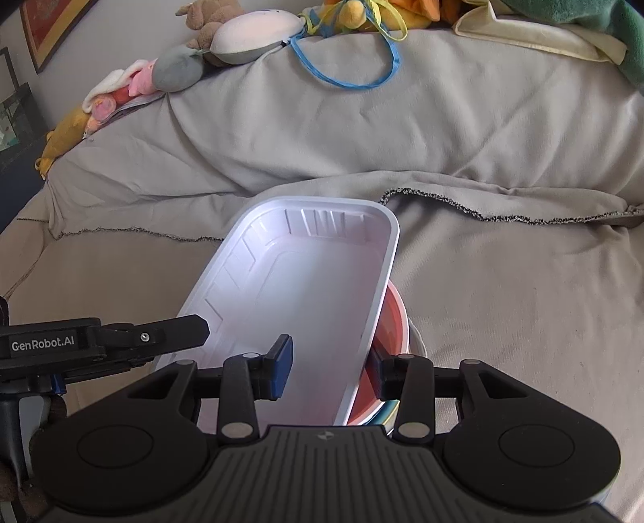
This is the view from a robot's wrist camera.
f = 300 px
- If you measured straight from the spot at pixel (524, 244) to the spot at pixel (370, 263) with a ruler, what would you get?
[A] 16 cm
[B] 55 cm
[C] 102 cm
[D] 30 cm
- D
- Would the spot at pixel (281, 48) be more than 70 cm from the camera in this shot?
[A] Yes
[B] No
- B
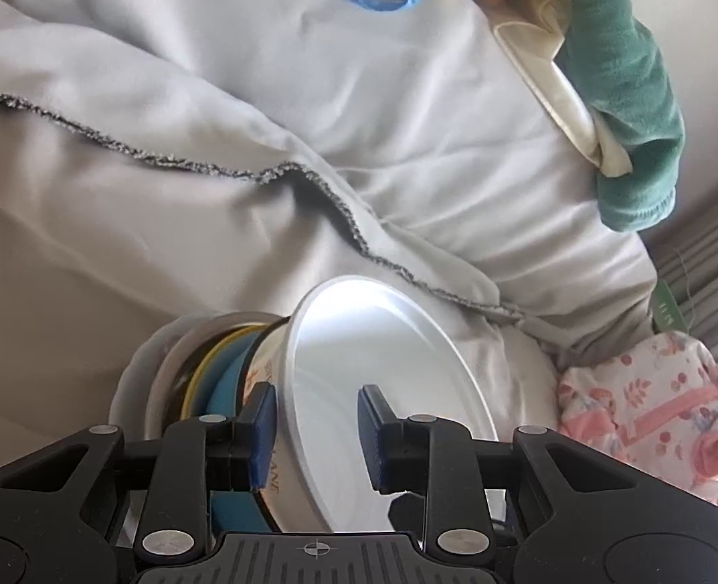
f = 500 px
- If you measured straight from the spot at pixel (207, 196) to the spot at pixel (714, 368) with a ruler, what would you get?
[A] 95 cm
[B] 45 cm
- A
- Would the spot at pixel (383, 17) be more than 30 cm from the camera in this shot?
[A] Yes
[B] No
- A
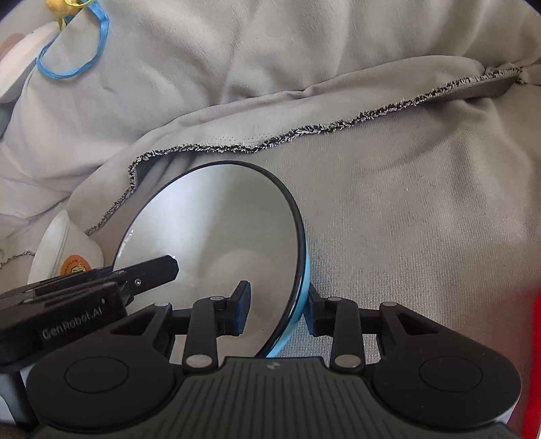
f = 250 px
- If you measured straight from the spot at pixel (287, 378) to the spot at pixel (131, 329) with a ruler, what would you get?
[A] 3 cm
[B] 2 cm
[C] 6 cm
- C
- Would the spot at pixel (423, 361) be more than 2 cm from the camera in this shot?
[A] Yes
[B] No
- A
